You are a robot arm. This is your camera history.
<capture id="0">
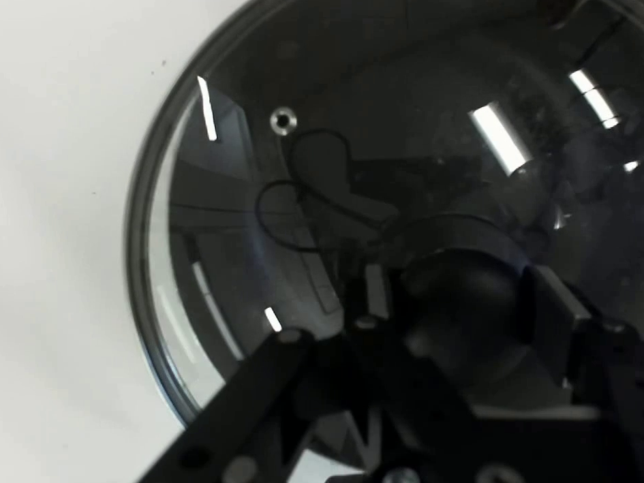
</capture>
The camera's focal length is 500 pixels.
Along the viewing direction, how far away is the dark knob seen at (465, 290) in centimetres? 15.2 cm
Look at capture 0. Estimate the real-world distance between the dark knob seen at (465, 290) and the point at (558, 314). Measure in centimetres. 2.8 cm
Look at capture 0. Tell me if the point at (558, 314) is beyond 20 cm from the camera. no
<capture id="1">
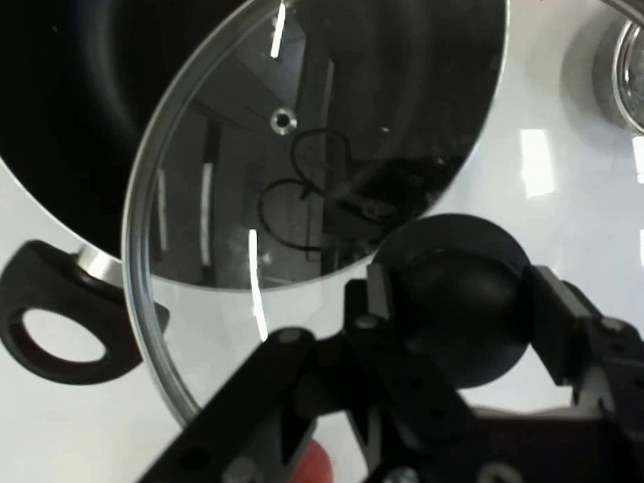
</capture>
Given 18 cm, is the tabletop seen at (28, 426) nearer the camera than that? no
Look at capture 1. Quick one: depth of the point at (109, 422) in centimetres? 40.6 cm
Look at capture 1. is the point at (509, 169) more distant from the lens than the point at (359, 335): yes
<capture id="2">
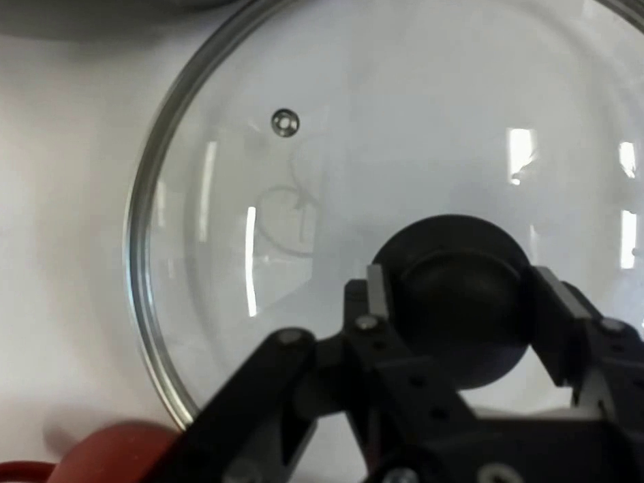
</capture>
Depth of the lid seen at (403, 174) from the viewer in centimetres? 21.9 cm
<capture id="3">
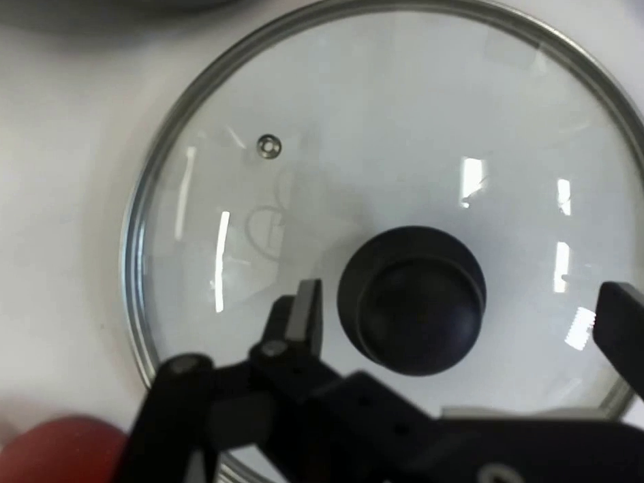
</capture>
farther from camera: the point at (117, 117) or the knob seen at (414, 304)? the point at (117, 117)
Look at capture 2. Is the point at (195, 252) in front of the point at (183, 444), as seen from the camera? no
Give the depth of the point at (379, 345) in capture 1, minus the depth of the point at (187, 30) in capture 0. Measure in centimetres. -20.8 cm
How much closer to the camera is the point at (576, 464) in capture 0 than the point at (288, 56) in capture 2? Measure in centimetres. 12.9 cm
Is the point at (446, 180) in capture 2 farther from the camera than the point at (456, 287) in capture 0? yes
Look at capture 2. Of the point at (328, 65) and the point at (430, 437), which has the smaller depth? the point at (430, 437)
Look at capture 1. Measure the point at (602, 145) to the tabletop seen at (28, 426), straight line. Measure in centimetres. 48.3 cm
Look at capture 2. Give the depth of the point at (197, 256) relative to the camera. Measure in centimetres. 22.9 cm
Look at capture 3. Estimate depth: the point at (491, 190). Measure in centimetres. 22.9 cm
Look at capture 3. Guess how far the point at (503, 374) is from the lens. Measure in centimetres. 24.2 cm
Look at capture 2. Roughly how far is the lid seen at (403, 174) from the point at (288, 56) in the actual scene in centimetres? 6.9 cm
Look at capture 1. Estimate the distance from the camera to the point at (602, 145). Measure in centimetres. 34.2 cm
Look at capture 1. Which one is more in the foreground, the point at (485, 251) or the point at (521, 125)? the point at (485, 251)
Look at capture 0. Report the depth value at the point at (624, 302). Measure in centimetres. 21.2 cm
